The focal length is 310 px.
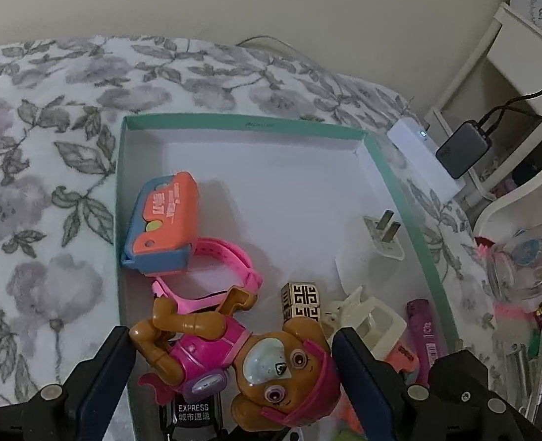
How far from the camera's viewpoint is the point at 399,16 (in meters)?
0.38

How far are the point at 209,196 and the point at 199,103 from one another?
11.9cm

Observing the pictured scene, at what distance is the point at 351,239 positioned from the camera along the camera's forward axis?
20.9cm

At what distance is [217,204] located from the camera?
0.733 ft

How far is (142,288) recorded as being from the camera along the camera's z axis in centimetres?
17.2

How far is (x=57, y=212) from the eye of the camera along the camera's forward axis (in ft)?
0.59

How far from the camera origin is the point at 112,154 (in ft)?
0.72

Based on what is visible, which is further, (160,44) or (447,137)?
(447,137)

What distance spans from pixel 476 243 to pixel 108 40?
0.56 metres

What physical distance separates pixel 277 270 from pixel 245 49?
0.33 metres

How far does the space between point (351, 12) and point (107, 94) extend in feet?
1.20

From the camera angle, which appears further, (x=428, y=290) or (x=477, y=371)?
(x=428, y=290)

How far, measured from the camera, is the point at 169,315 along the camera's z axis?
0.10 m

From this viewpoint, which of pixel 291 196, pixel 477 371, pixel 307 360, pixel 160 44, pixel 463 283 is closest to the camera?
pixel 307 360

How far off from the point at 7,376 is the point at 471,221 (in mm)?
567

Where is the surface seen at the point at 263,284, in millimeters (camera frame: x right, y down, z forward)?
(-5, 43, 201)

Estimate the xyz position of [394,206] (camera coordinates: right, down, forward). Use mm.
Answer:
(117, -15, 271)

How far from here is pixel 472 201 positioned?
41.9cm

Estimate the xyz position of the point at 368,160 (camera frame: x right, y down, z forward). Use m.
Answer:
(0.101, -0.063, 0.300)

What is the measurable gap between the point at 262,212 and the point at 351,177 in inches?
4.32

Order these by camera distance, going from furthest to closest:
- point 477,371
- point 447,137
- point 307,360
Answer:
point 447,137, point 477,371, point 307,360

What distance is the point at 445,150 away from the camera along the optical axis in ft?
1.05

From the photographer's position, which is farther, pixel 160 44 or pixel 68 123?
pixel 160 44
